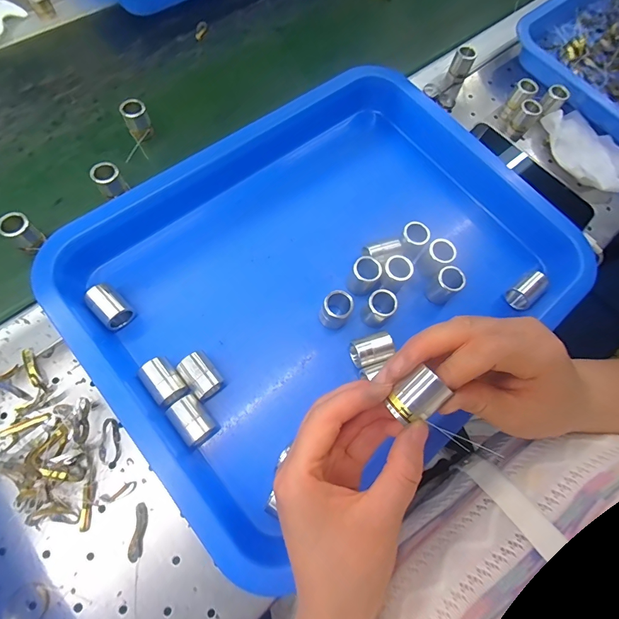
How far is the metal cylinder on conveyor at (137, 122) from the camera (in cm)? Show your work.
Edges: (127, 99), (146, 138)
Physical size ~ 4.3 cm
Apparent size = sqrt((146 - 127)**2 + (138 - 99)**2) = 43 px
Focal length ~ 360 px
Depth = focal length * physical size / apparent size = 360 * 4.3 / 43 = 36.0 cm
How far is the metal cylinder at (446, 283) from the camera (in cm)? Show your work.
Edges: (427, 299), (462, 271)
Physical size ~ 3.8 cm
Apparent size = sqrt((462 - 427)**2 + (299 - 271)**2) = 45 px
Depth = focal length * physical size / apparent size = 360 * 3.8 / 45 = 30.4 cm
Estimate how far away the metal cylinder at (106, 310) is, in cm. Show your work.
Edges: (90, 287), (125, 326)
Physical size ~ 4.0 cm
Apparent size = sqrt((125 - 90)**2 + (326 - 287)**2) = 52 px
Depth = focal length * physical size / apparent size = 360 * 4.0 / 52 = 27.7 cm
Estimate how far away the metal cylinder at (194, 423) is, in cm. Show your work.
Edges: (176, 401), (206, 440)
Physical size ~ 3.5 cm
Apparent size = sqrt((206 - 176)**2 + (440 - 401)**2) = 49 px
Depth = focal length * physical size / apparent size = 360 * 3.5 / 49 = 25.7 cm
